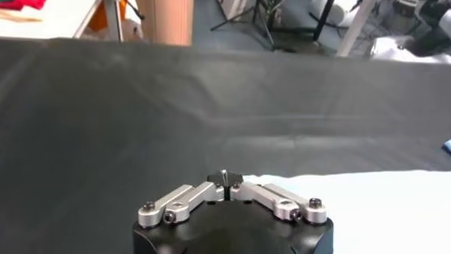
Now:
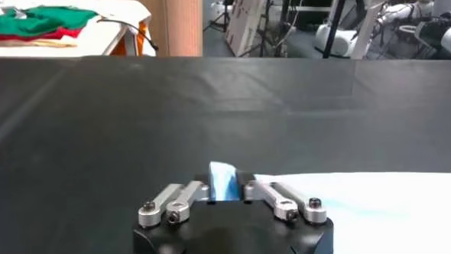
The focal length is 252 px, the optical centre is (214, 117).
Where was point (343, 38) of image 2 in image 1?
[340, 6]
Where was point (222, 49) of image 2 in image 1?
[213, 9]
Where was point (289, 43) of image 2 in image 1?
[284, 6]
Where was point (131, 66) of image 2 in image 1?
[113, 59]
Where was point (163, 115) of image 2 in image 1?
[151, 137]
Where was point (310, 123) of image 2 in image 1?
[322, 153]
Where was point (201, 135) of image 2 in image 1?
[198, 170]
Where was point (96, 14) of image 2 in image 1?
out of view
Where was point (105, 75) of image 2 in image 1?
[80, 70]
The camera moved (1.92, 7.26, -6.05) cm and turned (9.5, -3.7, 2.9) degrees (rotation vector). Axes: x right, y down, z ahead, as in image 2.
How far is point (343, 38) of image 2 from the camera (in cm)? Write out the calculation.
Match in image 1: (340, 6)
Lens distortion: small
Corrected for the turn = (340, 6) rotated by (-9.5, 3.7, -2.9) degrees = (348, 44)
Parallax in y = 44 - 38 = 6 px, too small to triangulate
Depth by eye ≈ 258.7 cm
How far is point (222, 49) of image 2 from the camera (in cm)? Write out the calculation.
Match in image 1: (213, 9)
Lens distortion: small
Corrected for the turn = (213, 9) rotated by (-9.5, 3.7, -2.9) degrees = (225, 55)
Parallax in y = 55 - 49 = 6 px, too small to triangulate
Depth by eye ≈ 291.0 cm
